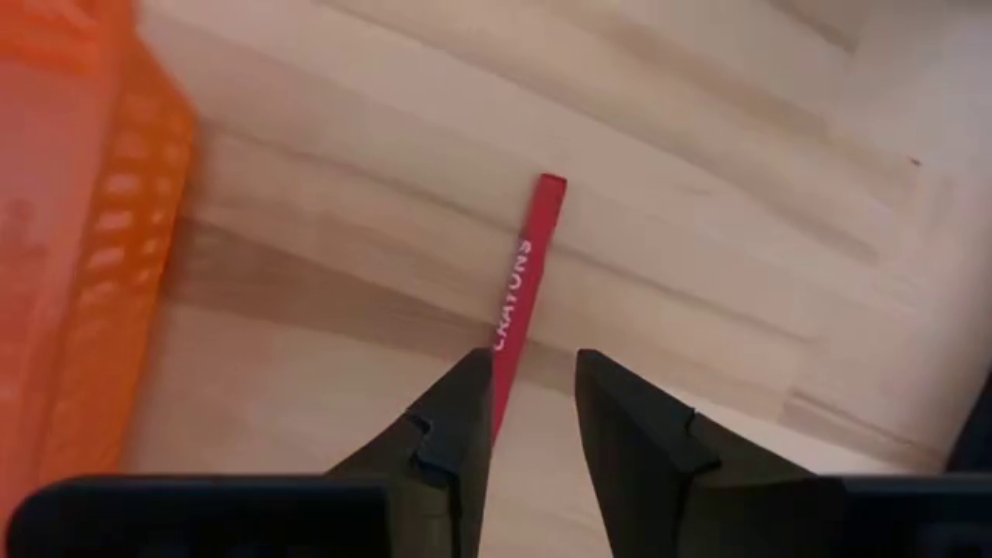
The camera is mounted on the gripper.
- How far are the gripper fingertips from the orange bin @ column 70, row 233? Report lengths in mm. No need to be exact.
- 91 millimetres
